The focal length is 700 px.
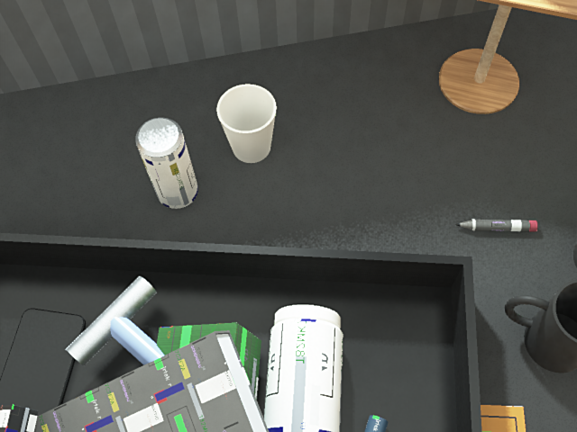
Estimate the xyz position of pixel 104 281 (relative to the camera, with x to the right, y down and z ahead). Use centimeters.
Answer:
(-22.3, 7.9, 84.2)

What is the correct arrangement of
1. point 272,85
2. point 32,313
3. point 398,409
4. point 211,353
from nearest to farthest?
point 211,353 → point 398,409 → point 32,313 → point 272,85

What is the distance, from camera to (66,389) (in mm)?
781

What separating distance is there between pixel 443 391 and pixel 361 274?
6.24 inches

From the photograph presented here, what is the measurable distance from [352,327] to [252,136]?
0.844 feet

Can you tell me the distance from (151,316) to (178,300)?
0.036 metres

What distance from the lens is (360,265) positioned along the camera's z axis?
0.786 meters

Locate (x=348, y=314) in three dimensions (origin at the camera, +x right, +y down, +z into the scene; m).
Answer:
(0.070, 0.116, 0.816)

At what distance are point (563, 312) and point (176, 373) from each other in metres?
0.453

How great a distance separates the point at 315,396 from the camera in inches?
27.49

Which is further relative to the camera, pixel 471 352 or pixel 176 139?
pixel 176 139

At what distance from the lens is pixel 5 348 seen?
0.807m

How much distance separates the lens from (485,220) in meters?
0.858

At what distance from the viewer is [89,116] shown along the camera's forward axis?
956mm

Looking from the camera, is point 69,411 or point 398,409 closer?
point 69,411

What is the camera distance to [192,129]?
3.094 ft

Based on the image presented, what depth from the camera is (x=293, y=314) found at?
74.2cm
